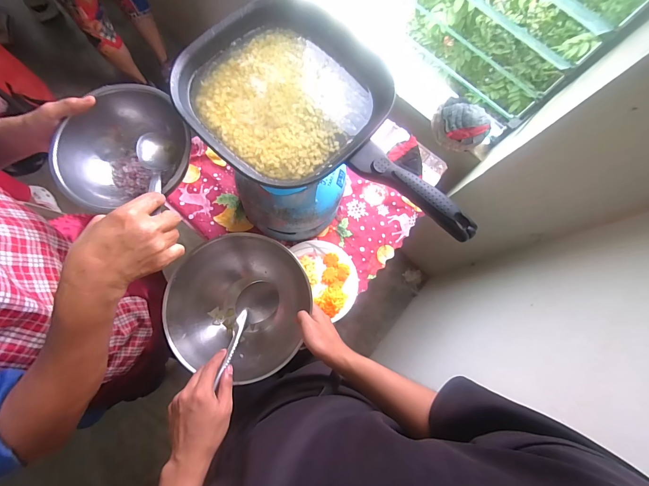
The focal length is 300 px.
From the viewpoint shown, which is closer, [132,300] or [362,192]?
[132,300]

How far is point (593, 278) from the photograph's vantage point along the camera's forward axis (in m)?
0.60

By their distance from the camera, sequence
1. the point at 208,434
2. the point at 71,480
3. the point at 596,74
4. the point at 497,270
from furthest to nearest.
the point at 71,480
the point at 497,270
the point at 596,74
the point at 208,434

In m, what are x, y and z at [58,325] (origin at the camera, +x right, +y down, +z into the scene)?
(-0.262, 0.082, 0.295)

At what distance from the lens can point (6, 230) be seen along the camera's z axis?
389 mm

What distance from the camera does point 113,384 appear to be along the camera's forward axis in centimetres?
72.1

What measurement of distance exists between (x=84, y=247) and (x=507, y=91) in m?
2.84

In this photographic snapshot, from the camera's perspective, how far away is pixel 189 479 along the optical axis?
36.0 centimetres

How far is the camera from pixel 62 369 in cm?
30.4

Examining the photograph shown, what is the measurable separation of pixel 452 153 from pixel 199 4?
1.43 m

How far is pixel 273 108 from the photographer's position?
45.4cm

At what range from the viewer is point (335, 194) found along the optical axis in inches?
26.14

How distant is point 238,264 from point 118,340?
275 millimetres

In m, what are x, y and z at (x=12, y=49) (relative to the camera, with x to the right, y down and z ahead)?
(-1.778, -1.107, 1.705)

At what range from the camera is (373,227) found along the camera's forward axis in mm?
814

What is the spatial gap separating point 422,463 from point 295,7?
605mm

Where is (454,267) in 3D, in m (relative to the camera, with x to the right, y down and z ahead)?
(0.540, 0.102, 1.240)

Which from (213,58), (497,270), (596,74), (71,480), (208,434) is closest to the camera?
(208,434)

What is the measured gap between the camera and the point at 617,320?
446 mm

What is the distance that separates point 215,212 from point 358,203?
381 mm

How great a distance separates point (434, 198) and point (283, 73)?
30.6 centimetres

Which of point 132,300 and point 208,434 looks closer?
point 208,434

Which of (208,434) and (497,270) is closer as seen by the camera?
(208,434)
